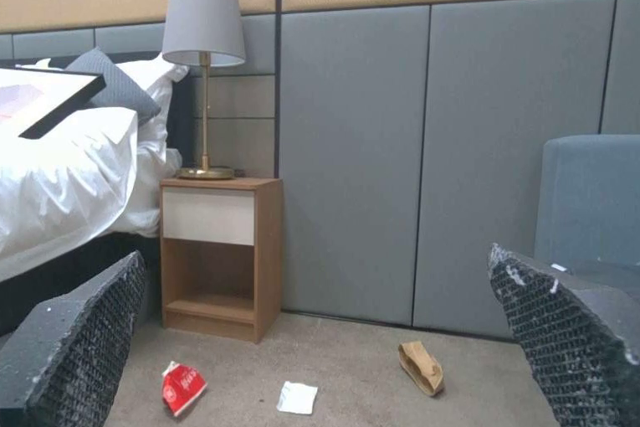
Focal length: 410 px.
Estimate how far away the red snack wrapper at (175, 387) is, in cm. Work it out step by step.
Actual size: about 11.0 cm
Endpoints: (164, 400), (194, 369)
Apparent size = sqrt((194 - 164)^2 + (400 - 369)^2) = 43 px
Distance = focal length * actual size / apparent size = 410 * 11.0 / 43 = 104.9 cm
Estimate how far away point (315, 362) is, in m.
1.193
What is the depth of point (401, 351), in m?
1.172
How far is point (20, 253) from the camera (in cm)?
87.9
